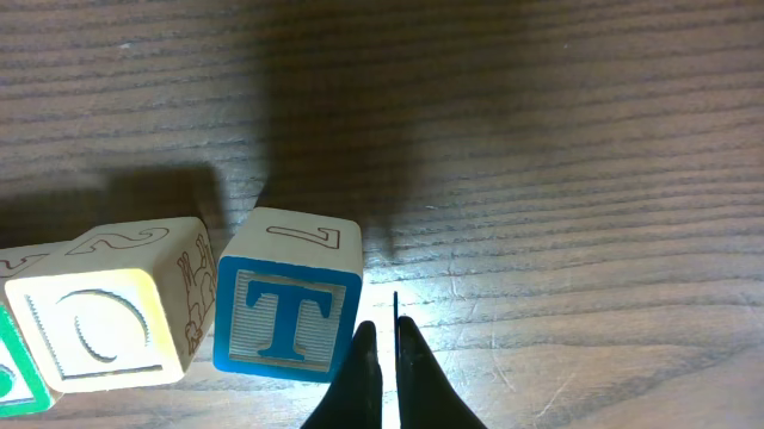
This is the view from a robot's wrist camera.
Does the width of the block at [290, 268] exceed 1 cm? Yes
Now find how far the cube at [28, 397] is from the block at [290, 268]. My estimate is 6.5 cm.
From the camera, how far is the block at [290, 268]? 8.2 cm or so.
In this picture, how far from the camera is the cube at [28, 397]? 8.4 cm from the camera.
